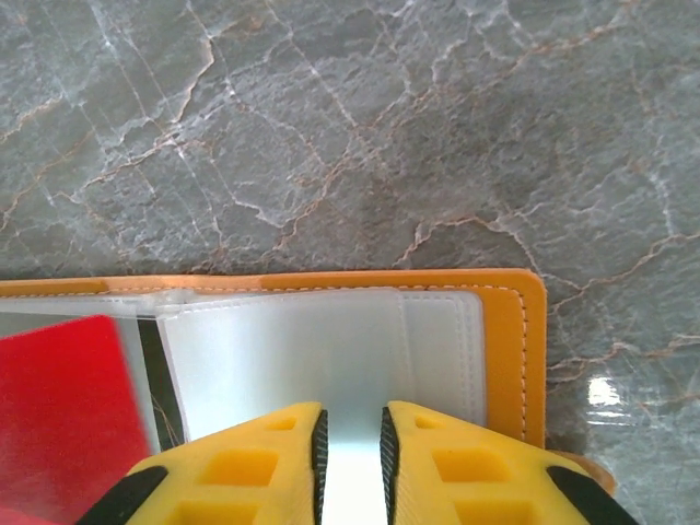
(1) Give an estimate of the distance between point 127,453 and the red credit card located at 66,405.
Solution: 2.0 cm
(2) Say the depth of point 541,439.
Solution: 8.8 cm
(3) From the camera, how far is point 26,150?
Solution: 10.8 cm
